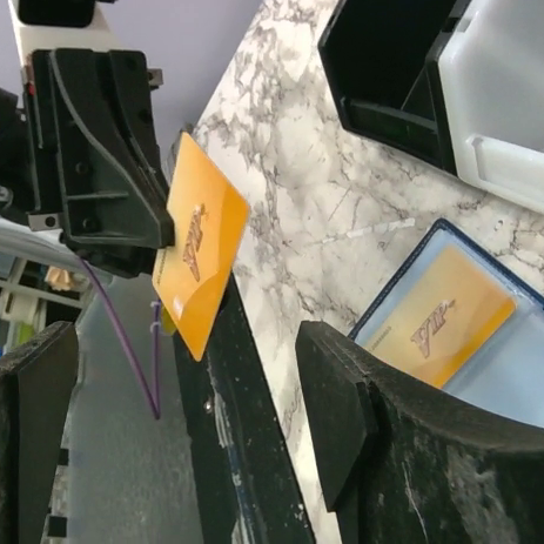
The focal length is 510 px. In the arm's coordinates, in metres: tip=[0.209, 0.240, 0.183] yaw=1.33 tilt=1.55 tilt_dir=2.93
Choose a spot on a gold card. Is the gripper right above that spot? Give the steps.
Gold card: pixel (455, 308)
Going straight down, the gripper lands at: (535, 428)
Offset right in the image ≈ -0.011 m
Offset up in the image ≈ 0.064 m
Image right, in the arm's axes = (cos(yaw), sin(yaw)) = (cos(1.33), sin(1.33)) = (0.238, 0.971)
Image up, in the arm's axes = (-sin(yaw), cos(yaw)) = (-0.971, 0.238)
Move = offset right * image right + offset up * image up = -0.011 * (0.238, 0.971) + 0.064 * (-0.971, 0.238) = (-0.065, 0.005) m
New position = tip + move = (0.209, 0.240) + (-0.065, 0.005) = (0.144, 0.245) m
Length of the move = sqrt((-0.065)^2 + 0.005^2) = 0.065 m
Lined up (within 0.02 m)? 0.065 >= 0.02, so no
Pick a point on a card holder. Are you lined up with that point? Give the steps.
Card holder: pixel (542, 376)
Going straight down, the gripper lands at: (535, 428)
Offset right in the image ≈ 0.017 m
Offset up in the image ≈ 0.014 m
Image right, in the arm's axes = (cos(yaw), sin(yaw)) = (cos(1.33), sin(1.33)) = (0.238, 0.971)
Image up, in the arm's axes = (-sin(yaw), cos(yaw)) = (-0.971, 0.238)
Move = offset right * image right + offset up * image up = 0.017 * (0.238, 0.971) + 0.014 * (-0.971, 0.238) = (-0.010, 0.020) m
New position = tip + move = (0.209, 0.240) + (-0.010, 0.020) = (0.199, 0.260) m
Length of the move = sqrt((-0.010)^2 + 0.020^2) = 0.022 m
Lined up (within 0.02 m)? 0.022 >= 0.02, so no
